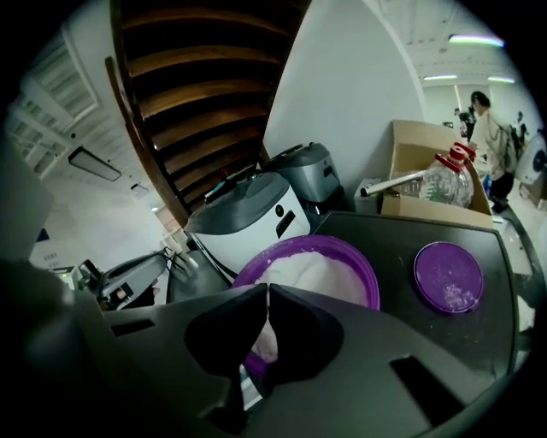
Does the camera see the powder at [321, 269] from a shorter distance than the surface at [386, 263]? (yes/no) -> yes
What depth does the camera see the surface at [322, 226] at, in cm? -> ~44.5 centimeters
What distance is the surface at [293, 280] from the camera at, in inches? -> ~7.0 inches
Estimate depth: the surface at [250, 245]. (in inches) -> ~18.5 inches
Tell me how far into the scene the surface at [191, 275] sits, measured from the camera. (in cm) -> ~228.0 centimeters
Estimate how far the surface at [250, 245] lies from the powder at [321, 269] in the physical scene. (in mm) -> ~333 millimeters
